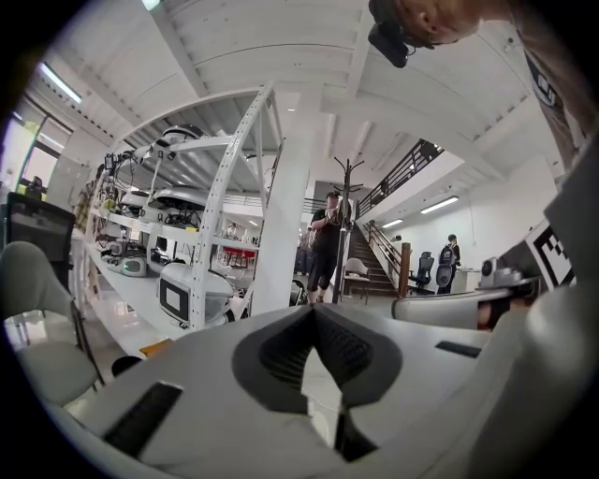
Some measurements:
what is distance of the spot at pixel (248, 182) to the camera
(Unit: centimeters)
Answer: I'd say 85.1 cm.
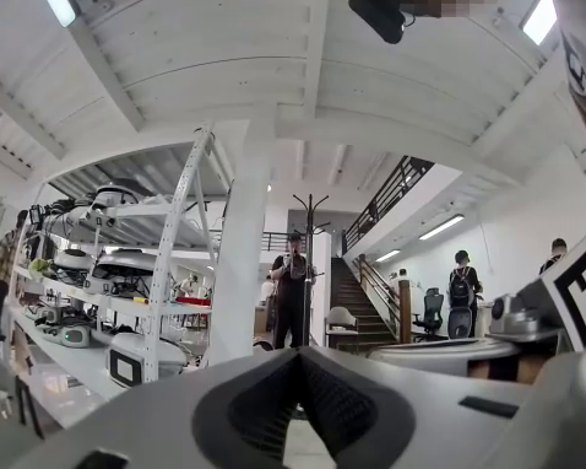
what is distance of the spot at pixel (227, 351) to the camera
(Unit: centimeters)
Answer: I'd say 82.5 cm.
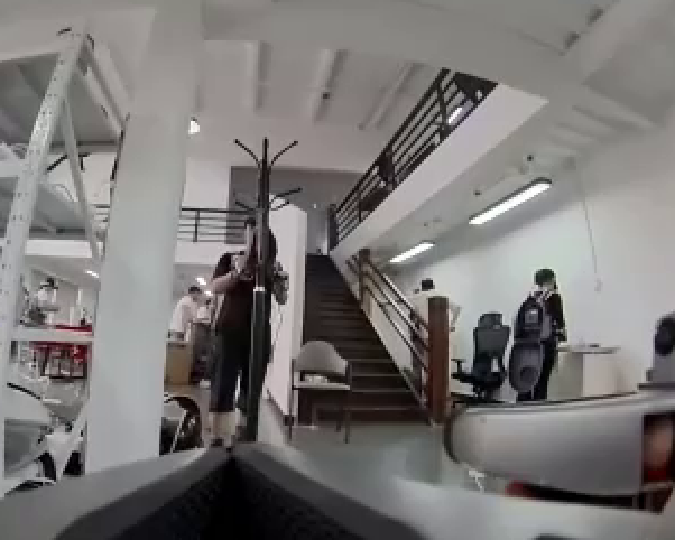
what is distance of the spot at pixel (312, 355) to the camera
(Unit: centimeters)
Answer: I'd say 277.9 cm.
